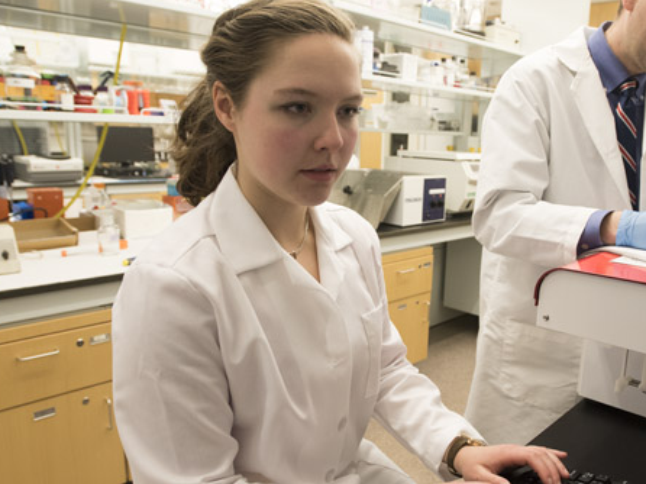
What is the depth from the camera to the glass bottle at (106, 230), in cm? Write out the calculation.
Edges: (104, 208), (110, 253)
Physical size parallel to the image plane ~ 16.7 cm
Size in pixels = sqrt((110 - 104)**2 + (253 - 208)**2) = 45 px
Focal length ~ 560 px
Distance from the camera = focal length * physical size / size in pixels = 560 * 16.7 / 45 = 207.8 cm
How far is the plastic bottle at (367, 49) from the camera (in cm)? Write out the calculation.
Edges: (365, 26), (366, 79)
Physical size parallel to the image plane ~ 27.3 cm
Size in pixels = sqrt((366 - 365)**2 + (79 - 26)**2) = 53 px
Distance from the camera = focal length * physical size / size in pixels = 560 * 27.3 / 53 = 288.5 cm
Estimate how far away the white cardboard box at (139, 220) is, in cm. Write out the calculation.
Edges: (114, 218), (173, 218)
Physical size parallel to the image plane ~ 23.6 cm
Size in pixels = 173 - 114 = 59 px
Distance from the camera = focal length * physical size / size in pixels = 560 * 23.6 / 59 = 224.0 cm
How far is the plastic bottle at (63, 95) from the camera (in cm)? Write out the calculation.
Edges: (61, 74), (71, 110)
Physical size parallel to the image plane ~ 13.6 cm
Size in pixels = sqrt((71 - 61)**2 + (110 - 74)**2) = 37 px
Distance from the camera = focal length * physical size / size in pixels = 560 * 13.6 / 37 = 205.8 cm
